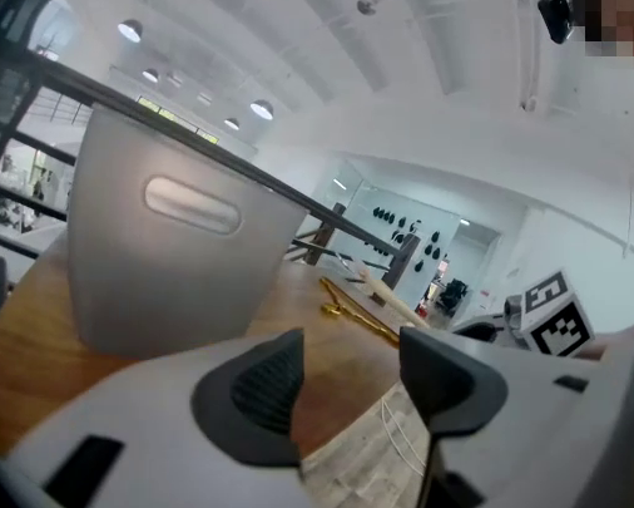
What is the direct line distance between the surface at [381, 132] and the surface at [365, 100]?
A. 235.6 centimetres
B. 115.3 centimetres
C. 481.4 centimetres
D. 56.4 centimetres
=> B
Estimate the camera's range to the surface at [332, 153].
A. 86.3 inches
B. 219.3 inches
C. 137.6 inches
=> C
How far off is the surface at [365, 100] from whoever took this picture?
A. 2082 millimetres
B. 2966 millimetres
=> B
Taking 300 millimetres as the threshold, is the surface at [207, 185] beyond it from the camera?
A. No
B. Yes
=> A
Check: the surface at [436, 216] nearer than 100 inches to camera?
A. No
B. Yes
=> A
